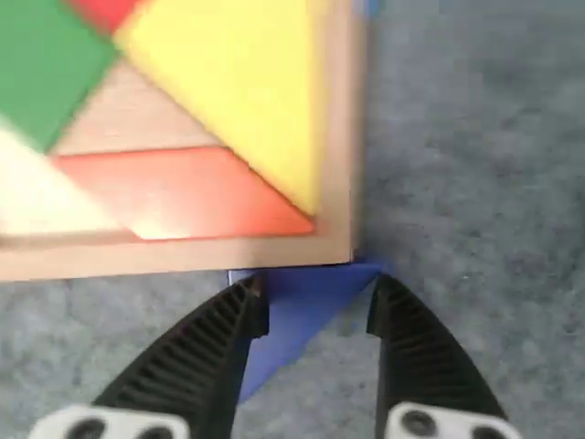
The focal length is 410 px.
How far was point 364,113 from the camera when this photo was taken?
0.367 ft

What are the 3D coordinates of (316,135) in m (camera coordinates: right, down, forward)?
(0.007, -0.020, 0.105)

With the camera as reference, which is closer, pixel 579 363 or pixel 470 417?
pixel 470 417

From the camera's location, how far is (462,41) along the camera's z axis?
0.346 ft

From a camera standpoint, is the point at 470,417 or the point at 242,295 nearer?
the point at 470,417

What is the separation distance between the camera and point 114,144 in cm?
10.8

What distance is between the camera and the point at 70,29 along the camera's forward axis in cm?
9.9

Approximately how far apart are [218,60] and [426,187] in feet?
0.21

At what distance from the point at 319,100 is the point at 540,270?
82 mm

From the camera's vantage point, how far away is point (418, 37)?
0.347ft

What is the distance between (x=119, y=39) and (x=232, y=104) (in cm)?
3.1

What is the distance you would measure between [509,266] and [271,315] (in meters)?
0.07

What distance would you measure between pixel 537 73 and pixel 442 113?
0.03 m

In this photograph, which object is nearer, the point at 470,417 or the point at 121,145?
the point at 470,417

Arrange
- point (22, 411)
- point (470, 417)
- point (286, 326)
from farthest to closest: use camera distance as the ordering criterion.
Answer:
point (22, 411) → point (286, 326) → point (470, 417)

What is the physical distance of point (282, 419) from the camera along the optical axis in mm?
142

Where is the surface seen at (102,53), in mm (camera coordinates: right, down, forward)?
(-45, -39, 101)

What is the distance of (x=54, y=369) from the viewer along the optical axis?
0.14m

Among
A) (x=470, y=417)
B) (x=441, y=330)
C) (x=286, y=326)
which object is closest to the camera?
(x=470, y=417)

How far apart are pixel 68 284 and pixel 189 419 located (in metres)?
0.08

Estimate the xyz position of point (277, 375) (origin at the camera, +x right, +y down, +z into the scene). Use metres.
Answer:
(-0.003, 0.053, 0.137)

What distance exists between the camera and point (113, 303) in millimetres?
132

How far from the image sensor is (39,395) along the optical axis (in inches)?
5.66
